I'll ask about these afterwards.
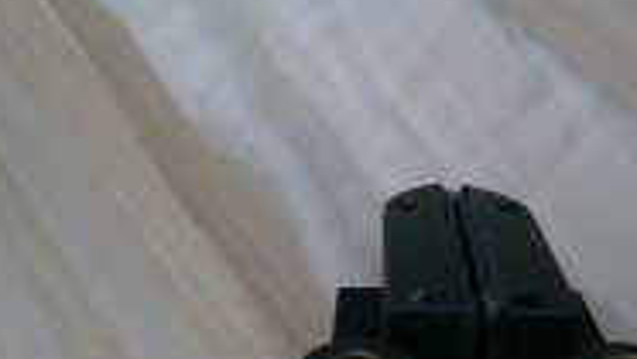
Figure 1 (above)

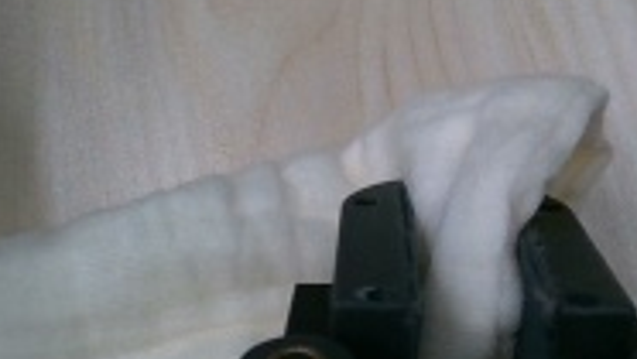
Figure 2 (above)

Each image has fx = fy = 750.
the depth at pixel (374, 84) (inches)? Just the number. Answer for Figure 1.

5.6

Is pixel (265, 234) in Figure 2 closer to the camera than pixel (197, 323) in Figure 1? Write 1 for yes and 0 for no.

1

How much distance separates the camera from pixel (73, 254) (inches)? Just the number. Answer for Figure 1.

6.1

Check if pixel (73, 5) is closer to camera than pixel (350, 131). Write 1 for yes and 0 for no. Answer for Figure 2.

0

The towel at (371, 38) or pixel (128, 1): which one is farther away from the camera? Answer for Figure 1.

pixel (128, 1)

